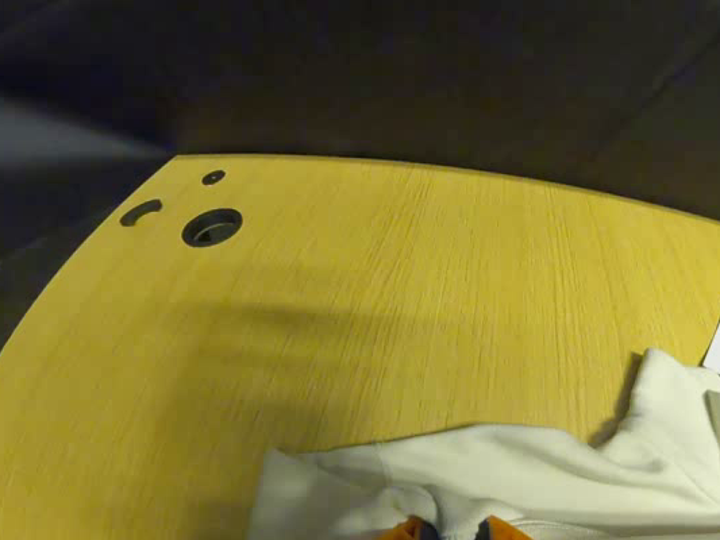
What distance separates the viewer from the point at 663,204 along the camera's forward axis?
35.4 cm

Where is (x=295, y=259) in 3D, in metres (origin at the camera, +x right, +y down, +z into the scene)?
(-0.049, -0.009, 0.321)

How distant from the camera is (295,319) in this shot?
0.906 ft

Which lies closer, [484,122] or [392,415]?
[392,415]

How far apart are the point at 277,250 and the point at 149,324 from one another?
4.53 inches

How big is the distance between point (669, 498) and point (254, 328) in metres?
0.267

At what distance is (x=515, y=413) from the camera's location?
0.694 feet

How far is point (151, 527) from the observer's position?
168 millimetres

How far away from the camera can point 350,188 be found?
0.392m

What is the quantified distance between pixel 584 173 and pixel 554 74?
0.125 metres

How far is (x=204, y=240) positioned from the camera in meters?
0.348

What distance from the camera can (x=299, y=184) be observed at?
0.403m

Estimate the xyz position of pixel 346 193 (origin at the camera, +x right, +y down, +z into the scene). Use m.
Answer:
(-0.014, -0.078, 0.386)

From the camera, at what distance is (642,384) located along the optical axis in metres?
0.204

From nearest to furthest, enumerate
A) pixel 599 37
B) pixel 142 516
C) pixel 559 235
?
1. pixel 142 516
2. pixel 599 37
3. pixel 559 235

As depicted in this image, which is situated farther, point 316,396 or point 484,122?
point 484,122

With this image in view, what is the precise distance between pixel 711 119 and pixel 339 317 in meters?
0.342

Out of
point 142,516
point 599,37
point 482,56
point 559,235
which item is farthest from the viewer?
point 559,235

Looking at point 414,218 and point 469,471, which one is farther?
point 414,218

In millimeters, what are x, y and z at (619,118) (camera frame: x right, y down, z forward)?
(200, -152, 289)

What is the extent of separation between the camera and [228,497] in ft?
0.601

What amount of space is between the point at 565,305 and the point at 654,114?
20.0 cm

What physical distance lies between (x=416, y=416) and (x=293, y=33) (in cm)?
32.4
